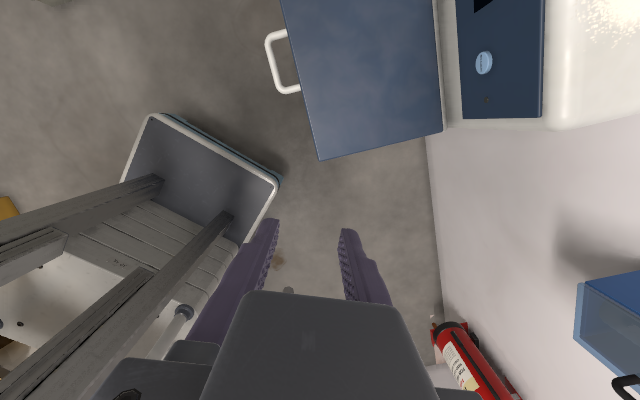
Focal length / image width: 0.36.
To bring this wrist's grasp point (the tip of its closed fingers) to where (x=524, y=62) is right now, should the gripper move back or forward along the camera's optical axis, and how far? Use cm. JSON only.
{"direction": "forward", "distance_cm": 9.2}

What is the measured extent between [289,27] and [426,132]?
279mm

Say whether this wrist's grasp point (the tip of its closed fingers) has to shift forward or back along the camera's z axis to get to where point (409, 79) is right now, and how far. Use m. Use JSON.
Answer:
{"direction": "forward", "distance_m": 0.238}

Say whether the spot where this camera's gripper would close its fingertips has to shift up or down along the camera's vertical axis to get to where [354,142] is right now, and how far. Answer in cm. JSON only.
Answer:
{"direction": "up", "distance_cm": 12.4}

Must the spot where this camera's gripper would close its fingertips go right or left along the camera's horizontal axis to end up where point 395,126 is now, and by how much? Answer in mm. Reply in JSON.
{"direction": "right", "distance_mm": 137}

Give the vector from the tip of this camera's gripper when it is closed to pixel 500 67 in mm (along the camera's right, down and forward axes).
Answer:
(219, -179, 124)

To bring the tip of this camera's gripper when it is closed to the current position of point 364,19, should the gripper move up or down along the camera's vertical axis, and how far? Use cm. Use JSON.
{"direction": "up", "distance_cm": 29.8}

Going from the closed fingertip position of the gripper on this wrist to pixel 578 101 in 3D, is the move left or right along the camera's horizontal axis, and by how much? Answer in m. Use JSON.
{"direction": "right", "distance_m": 0.252}

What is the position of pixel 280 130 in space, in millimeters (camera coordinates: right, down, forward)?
(-183, -321, 1149)

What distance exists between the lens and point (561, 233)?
568 millimetres

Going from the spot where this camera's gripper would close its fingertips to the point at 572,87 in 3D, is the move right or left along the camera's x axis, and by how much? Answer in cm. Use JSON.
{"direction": "right", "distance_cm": 24.4}

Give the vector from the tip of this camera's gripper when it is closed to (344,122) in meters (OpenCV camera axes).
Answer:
(0.049, -0.155, 0.256)

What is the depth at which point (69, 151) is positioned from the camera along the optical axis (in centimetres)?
115.7

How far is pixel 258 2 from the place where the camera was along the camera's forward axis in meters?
0.999

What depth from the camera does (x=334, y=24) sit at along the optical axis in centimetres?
38.0

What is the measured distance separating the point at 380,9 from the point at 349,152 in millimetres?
217

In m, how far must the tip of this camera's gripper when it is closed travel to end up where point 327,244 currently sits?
1.182

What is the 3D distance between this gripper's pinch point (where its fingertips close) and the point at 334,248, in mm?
1197

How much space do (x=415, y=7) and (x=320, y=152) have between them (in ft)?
0.852

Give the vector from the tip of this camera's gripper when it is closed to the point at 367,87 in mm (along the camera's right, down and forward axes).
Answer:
(85, -208, 240)
